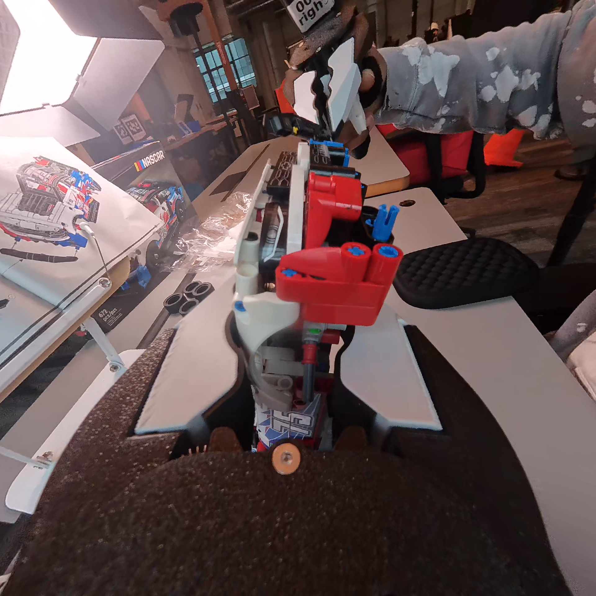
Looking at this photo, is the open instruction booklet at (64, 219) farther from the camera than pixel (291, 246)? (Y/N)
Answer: Y
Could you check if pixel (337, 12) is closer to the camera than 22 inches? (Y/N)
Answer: Y
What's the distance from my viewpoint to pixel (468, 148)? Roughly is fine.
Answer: About 39 inches
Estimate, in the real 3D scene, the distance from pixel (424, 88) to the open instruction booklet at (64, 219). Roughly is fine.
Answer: About 19 inches
